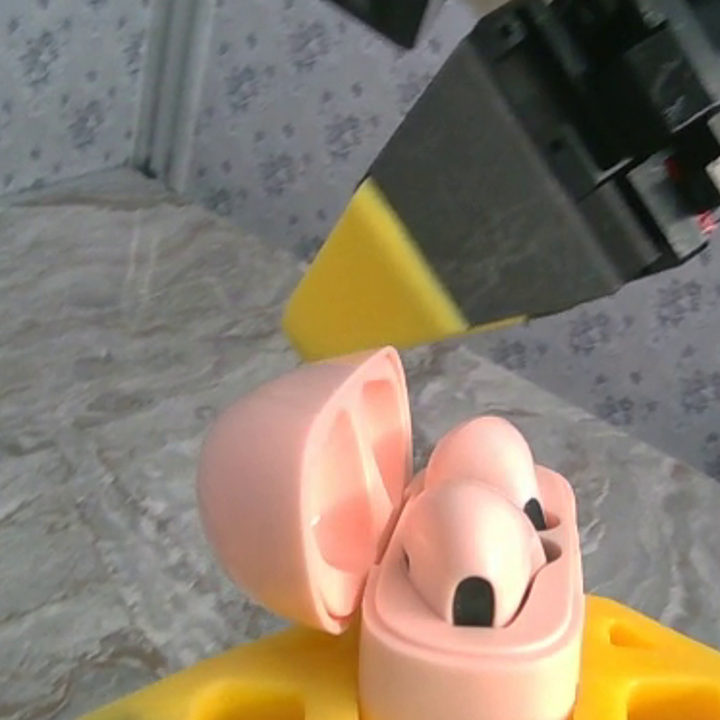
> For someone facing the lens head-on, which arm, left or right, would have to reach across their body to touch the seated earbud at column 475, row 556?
right
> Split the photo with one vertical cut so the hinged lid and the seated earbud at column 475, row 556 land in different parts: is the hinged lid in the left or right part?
left
